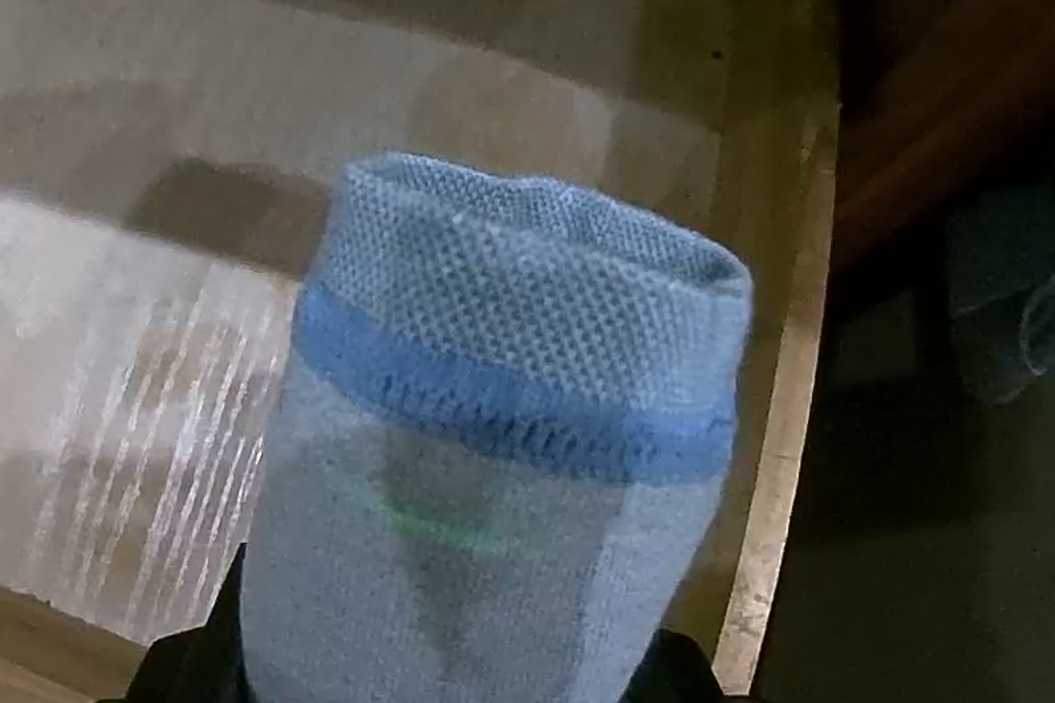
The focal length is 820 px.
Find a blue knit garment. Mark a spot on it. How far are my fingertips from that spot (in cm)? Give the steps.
Where the fingertips would meet: pixel (433, 579), depth ≈ 12.9 cm
Blue knit garment: pixel (504, 421), depth ≈ 6.9 cm
Forward = object depth - fingertip depth = 6.9 - 12.9 = -6.0 cm
Right of the fingertips ≈ 0.6 cm
Down from the fingertips ≈ -3.1 cm
Straight-line distance = sqrt(forward^2 + right^2 + down^2) = sqrt((-6.0)^2 + 0.6^2 + (-3.1)^2) = 6.8 cm
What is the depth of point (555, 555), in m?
0.072
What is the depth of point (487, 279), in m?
0.068
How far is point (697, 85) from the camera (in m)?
0.258
